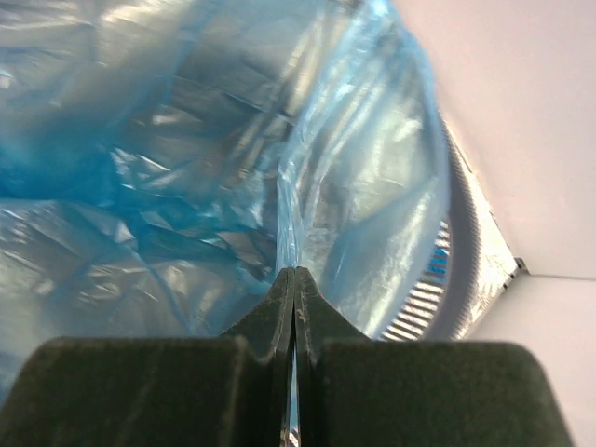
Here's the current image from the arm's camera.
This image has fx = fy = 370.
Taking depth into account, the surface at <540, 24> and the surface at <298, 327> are 0.562 metres apart.
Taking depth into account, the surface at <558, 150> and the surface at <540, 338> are 0.308 metres apart.
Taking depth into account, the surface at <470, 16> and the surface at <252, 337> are 0.595 metres apart.
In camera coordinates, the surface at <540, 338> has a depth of 0.605 metres.
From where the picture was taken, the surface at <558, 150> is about 0.547 metres away.
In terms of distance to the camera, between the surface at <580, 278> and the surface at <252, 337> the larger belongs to the surface at <580, 278>.
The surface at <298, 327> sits 0.088 metres from the camera.
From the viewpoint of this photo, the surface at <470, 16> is 0.510 metres away.
